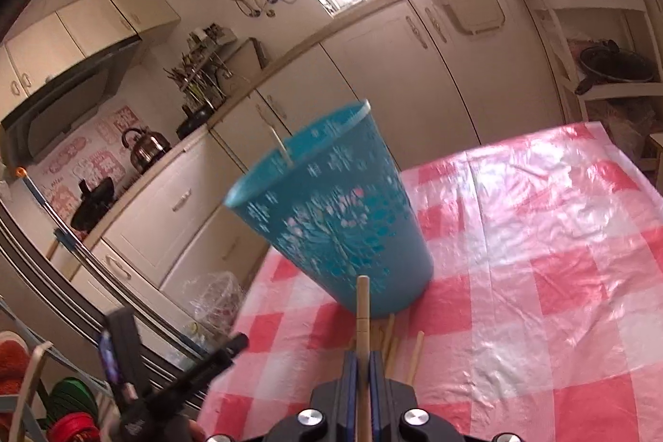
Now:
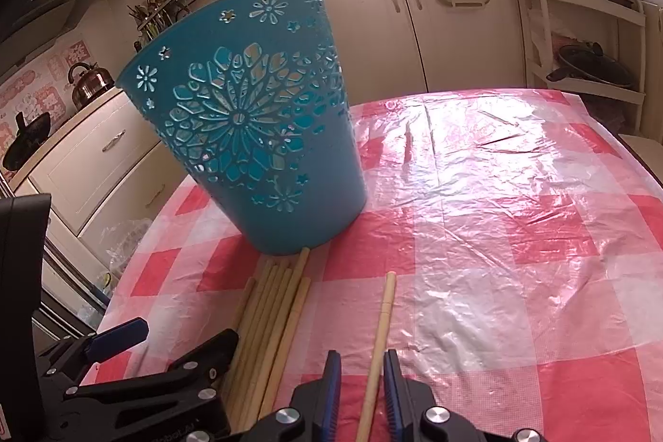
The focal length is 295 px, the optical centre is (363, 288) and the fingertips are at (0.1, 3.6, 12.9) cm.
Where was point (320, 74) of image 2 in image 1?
[386, 194]
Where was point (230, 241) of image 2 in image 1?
[328, 307]
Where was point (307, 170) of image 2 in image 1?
[388, 263]
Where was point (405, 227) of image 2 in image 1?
[463, 292]
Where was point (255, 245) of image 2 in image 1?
[350, 311]
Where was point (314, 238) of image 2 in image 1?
[397, 305]
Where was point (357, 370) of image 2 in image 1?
[434, 400]
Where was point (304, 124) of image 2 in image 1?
[382, 233]
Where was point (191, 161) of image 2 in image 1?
[303, 265]
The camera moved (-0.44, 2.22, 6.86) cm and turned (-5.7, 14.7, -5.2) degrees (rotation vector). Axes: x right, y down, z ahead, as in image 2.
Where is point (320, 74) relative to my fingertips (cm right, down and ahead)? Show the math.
Same point in image 1: (386, 194)
Lens distortion: too large to triangulate
Estimated depth ≈ 11.7 cm
Right of the camera ≈ -2.2 cm
Down from the camera ≈ -10.7 cm
Offset = (right, down, depth) - fingertips = (-2.2, -10.7, 11.7) - (0.1, 3.6, 12.9) = (-2.3, -14.3, -1.2) cm
Would closing now pinch that exact spot? no
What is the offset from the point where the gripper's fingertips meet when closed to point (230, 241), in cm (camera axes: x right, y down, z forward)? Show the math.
Same point in image 1: (328, 307)
Lens distortion: too large to triangulate
Estimated depth ≈ 22.5 cm
Right of the camera ≈ -11.1 cm
Down from the camera ≈ -4.0 cm
Offset = (right, down, depth) - fingertips = (-11.1, -4.0, 22.5) - (0.1, 3.6, 12.9) = (-11.2, -7.6, 9.6) cm
Would closing now pinch that exact spot? no
